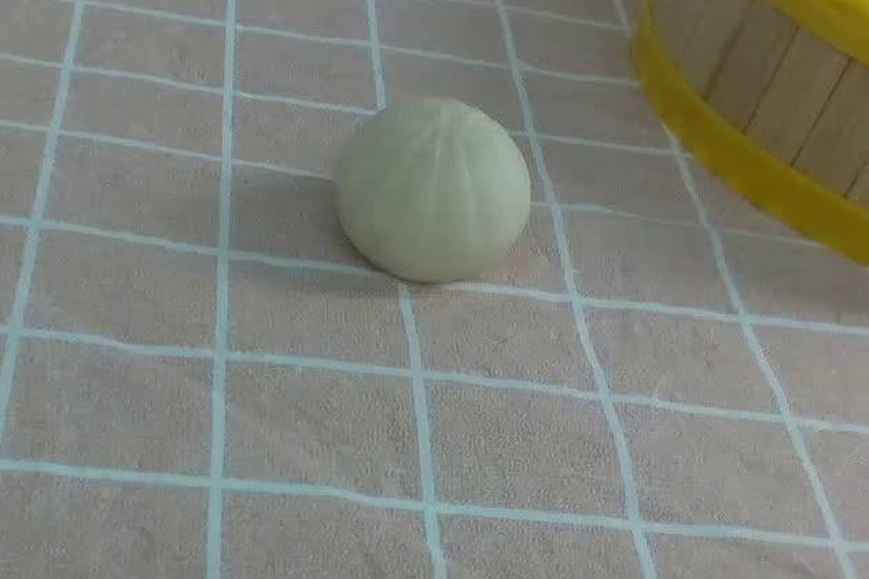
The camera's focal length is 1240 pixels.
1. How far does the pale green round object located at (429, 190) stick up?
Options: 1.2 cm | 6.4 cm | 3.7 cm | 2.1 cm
3.7 cm
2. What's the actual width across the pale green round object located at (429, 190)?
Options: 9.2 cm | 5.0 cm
5.0 cm
